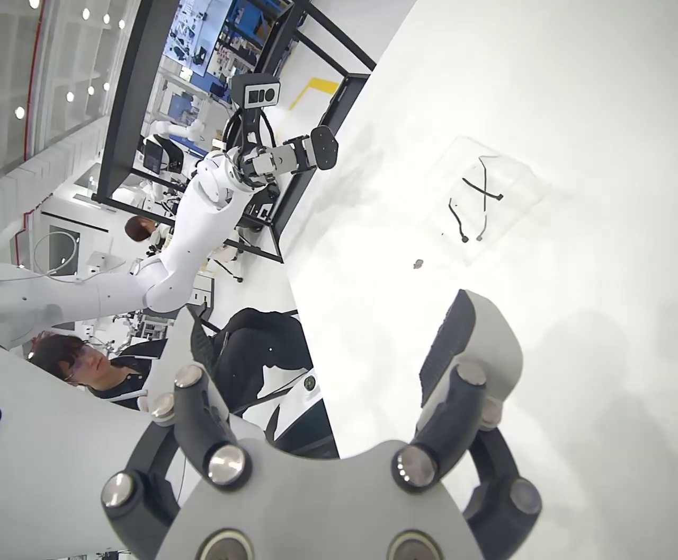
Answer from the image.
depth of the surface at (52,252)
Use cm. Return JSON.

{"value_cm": 369.5}

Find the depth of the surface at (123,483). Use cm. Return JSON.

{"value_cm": 6.3}

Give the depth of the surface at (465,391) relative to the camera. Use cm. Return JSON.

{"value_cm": 7.2}

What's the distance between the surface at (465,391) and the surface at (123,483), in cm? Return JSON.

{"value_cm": 9.3}

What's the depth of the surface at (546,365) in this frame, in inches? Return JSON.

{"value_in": 7.5}

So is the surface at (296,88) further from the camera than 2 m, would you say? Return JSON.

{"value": true}

